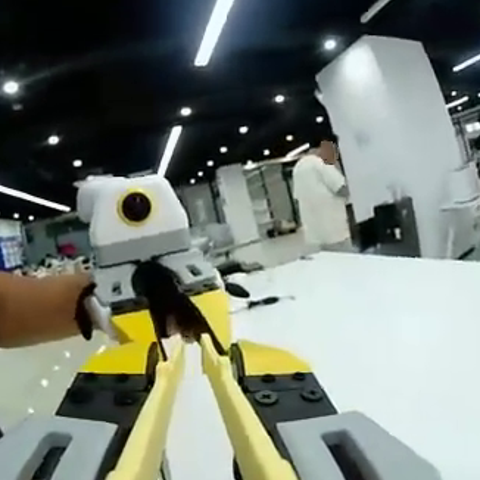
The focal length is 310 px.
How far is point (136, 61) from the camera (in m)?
2.75
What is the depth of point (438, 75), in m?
3.56
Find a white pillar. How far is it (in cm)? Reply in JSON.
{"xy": [230, 178], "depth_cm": 620.9}
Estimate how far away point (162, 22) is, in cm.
228.5
